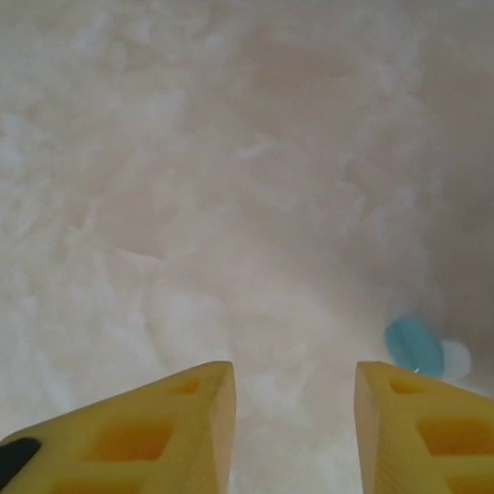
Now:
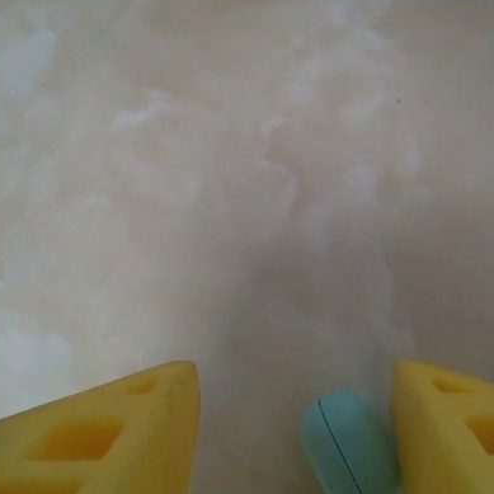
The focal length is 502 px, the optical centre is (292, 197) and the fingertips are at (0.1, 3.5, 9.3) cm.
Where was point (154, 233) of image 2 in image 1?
[270, 229]
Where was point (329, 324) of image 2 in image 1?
[389, 288]
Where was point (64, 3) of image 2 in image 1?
[188, 69]
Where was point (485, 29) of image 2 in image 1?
[484, 98]
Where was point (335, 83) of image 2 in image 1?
[387, 131]
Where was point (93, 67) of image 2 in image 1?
[215, 116]
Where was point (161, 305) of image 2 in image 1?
[280, 276]
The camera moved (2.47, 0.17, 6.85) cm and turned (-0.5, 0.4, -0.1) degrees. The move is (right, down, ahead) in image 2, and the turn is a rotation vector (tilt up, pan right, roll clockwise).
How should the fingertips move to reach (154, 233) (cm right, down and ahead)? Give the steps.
Same point in image 1: (270, 229)
Lens distortion: small
With the camera's turn undone = (270, 229) rotated by (0.5, -0.4, 0.1) degrees = (266, 225)
Disparity in x = 266 - 154 = 112 px
Pixels from centre = 266 - 292 = -26 px
Depth = (focal length * move right - pixels from centre * move ahead) / disparity = (502 * 2.47 - (-26) * 6.85) / 112 = (1239.94 - (-178.1)) / 112 = 1418.04 / 112 = 12.7 cm
Right of the camera = (x - centre x) * depth / focal length = (154 - 292) * 12.7 / 502 = -3.5 cm
Down from the camera = (y - centre y) * depth / focal length = (233 - 197) * 12.7 / 502 = 0.9 cm
Offset = (right, down, depth) - fingertips = (-3.5, 0.9, 12.7) - (0.1, 3.5, 9.3) = (-3.6, -2.6, 3.4) cm
Between the fingers? no
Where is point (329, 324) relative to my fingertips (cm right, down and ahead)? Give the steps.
Same point in image 1: (389, 288)
Lens distortion: small
With the camera's turn undone = (389, 288) rotated by (0.5, -0.4, 0.1) degrees = (385, 284)
Disparity in x = 385 - 329 = 56 px
Pixels from centre = 385 - 292 = 93 px
Depth = (focal length * move right - pixels from centre * move ahead) / disparity = (502 * 2.47 - 93 * 6.85) / 56 = (1239.94 - 637.05) / 56 = 602.89 / 56 = 10.8 cm
Right of the camera = (x - centre x) * depth / focal length = (329 - 292) * 10.8 / 502 = 0.8 cm
Down from the camera = (y - centre y) * depth / focal length = (324 - 197) * 10.8 / 502 = 2.7 cm
Offset = (right, down, depth) - fingertips = (0.8, 2.7, 10.8) - (0.1, 3.5, 9.3) = (0.7, -0.8, 1.5) cm
Between the fingers? no
